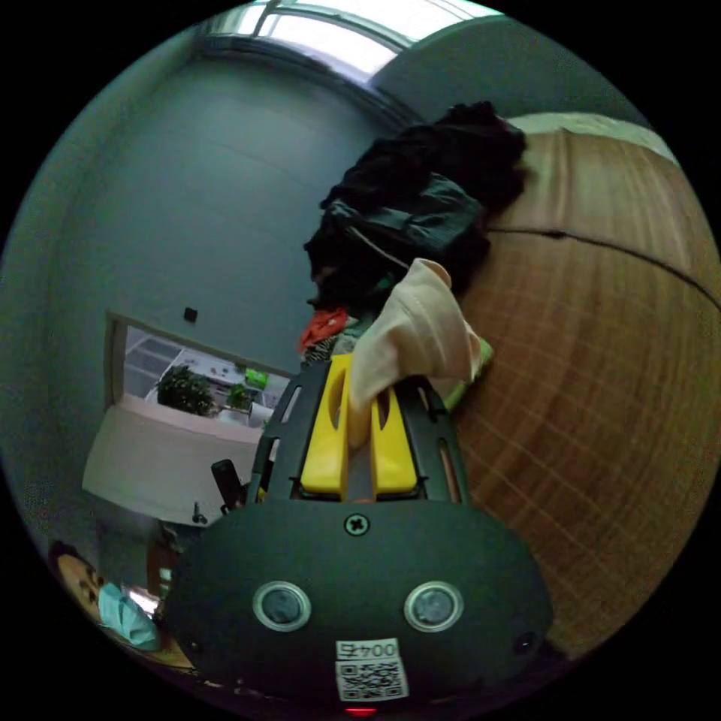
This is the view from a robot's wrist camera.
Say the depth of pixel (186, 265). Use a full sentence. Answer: The distance between the lens and pixel (186, 265) is 3.7 ft.
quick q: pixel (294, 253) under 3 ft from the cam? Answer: no
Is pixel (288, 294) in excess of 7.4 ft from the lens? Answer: no
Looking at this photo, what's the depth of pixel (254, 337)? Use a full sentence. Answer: The estimated depth of pixel (254, 337) from the camera is 5.2 ft.
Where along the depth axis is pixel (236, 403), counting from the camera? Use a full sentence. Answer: From where the picture was taken, pixel (236, 403) is about 9.2 ft away.
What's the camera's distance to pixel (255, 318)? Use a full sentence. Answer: Pixel (255, 318) is at a depth of 5.1 ft.
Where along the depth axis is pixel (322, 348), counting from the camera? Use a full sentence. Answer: From the viewpoint of this photo, pixel (322, 348) is 2.5 ft away.
